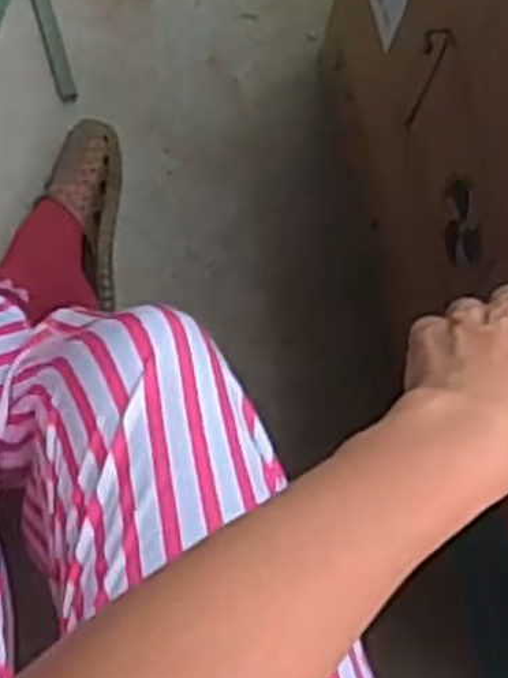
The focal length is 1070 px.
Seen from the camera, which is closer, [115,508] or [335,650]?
[335,650]

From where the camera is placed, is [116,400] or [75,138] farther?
[75,138]

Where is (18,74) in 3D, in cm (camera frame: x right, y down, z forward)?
(-26.2, -29.5, 120.0)

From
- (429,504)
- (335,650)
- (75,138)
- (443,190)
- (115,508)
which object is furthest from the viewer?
(75,138)

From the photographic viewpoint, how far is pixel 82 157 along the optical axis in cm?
102.3

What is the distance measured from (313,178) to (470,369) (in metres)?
0.786

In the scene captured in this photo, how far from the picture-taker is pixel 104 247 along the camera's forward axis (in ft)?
3.345

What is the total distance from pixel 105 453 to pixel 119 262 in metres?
0.558

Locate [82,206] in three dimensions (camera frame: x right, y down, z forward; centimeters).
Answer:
(-16.0, -12.4, 100.6)

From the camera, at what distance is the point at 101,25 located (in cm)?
123.8

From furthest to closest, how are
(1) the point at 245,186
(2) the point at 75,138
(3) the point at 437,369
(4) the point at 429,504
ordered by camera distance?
1. (1) the point at 245,186
2. (2) the point at 75,138
3. (3) the point at 437,369
4. (4) the point at 429,504

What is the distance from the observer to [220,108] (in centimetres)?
120.6

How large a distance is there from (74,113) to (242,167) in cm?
19.4

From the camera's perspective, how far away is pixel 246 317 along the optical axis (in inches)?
44.57

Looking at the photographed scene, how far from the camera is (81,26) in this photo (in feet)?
4.044

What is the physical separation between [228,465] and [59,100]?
0.745 meters

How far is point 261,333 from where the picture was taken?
113.3 centimetres

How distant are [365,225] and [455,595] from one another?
396 mm

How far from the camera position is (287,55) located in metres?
1.247

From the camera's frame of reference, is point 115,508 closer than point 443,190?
Yes

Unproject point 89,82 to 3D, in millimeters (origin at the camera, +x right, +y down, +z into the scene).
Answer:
(-184, -287, 1203)

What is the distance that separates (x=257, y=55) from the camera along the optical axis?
124.4 cm

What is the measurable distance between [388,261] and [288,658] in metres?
0.846
